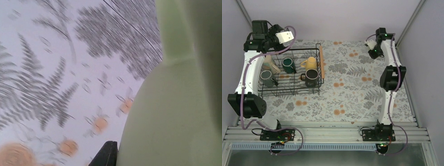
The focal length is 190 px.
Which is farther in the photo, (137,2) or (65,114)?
(65,114)

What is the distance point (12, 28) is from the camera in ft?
0.60

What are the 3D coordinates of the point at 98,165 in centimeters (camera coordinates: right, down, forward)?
(-0.4, 2.9, 6.8)

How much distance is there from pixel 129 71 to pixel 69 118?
79 millimetres

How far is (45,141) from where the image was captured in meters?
0.21

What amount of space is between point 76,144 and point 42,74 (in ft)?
0.27

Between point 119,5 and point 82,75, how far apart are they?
77 millimetres

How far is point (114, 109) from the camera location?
20.7 centimetres

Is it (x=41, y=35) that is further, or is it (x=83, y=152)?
(x=83, y=152)

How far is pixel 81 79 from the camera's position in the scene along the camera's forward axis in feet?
0.65

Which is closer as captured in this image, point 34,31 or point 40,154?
point 34,31

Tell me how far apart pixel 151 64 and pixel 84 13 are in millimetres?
83

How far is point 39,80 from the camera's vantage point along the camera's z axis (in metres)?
0.20

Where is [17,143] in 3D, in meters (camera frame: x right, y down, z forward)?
(-0.097, 0.063, 0.209)

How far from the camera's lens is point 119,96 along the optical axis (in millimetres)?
204

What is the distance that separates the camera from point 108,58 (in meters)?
0.20

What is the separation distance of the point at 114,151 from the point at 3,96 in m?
0.16

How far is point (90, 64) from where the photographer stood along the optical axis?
19.5 cm

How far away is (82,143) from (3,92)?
3.70 inches

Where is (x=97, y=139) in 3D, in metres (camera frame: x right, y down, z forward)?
(-0.014, 0.062, 0.213)

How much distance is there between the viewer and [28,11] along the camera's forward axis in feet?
0.59
